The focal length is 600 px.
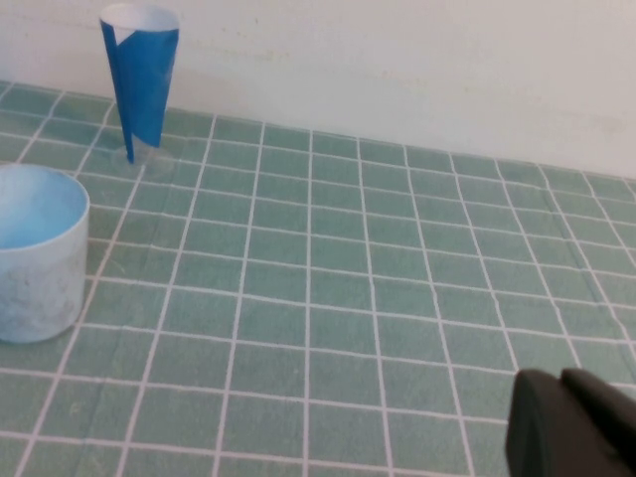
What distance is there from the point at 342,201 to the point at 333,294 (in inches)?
4.45

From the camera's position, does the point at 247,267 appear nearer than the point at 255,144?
Yes

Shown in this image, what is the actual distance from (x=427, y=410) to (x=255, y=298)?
0.133 m

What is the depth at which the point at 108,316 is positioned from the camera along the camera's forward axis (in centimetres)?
37.6

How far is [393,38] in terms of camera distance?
1.760 ft

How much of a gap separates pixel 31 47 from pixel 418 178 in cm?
37.4

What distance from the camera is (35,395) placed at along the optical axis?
0.329m

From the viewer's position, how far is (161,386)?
0.346 meters

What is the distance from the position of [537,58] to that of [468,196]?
138mm

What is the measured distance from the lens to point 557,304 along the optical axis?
0.461 meters

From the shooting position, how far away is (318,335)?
0.395 m

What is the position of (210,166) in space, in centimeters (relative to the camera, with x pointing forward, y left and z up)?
(51.3, 8.6, 6.9)

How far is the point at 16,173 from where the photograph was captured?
367mm

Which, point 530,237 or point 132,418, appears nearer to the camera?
point 132,418

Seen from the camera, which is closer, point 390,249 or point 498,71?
point 390,249

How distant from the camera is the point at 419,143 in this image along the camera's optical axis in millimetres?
608

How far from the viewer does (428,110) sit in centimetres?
58.4

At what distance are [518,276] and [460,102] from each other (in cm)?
19.1

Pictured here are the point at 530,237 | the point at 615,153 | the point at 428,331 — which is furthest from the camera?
the point at 615,153

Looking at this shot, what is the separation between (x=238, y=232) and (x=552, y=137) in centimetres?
34.3

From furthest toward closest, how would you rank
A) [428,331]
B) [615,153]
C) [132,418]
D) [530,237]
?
[615,153]
[530,237]
[428,331]
[132,418]

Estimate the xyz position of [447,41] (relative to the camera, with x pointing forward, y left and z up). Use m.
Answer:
(0.538, -0.122, 0.184)

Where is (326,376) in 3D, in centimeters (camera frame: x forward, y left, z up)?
(37.1, -1.0, -8.0)
